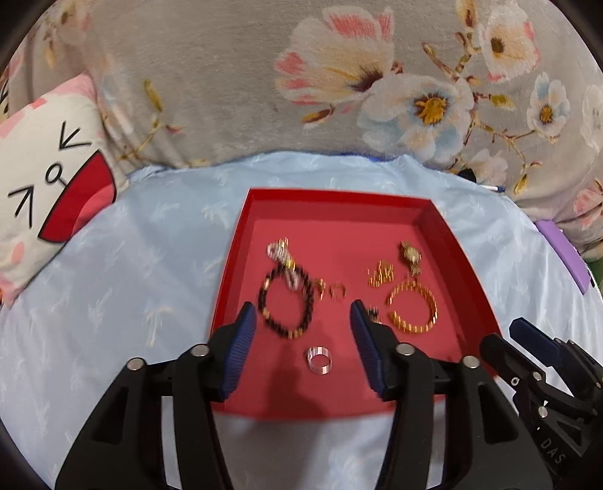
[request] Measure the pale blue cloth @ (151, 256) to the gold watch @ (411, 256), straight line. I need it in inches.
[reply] The distance separating the pale blue cloth @ (151, 256) and the gold watch @ (411, 256) is roughly 12.3 inches.
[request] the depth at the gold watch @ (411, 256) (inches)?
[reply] The gold watch @ (411, 256) lies at roughly 9.9 inches from the camera.
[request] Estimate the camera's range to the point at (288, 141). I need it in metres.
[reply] From the viewpoint of this photo, the point at (288, 141) is 0.382 metres away.
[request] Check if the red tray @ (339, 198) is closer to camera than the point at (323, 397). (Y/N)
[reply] N
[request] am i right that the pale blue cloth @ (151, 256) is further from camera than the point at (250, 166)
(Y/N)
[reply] N
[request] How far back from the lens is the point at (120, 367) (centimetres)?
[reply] The camera sees the point at (120, 367) at a depth of 14.5 centimetres.
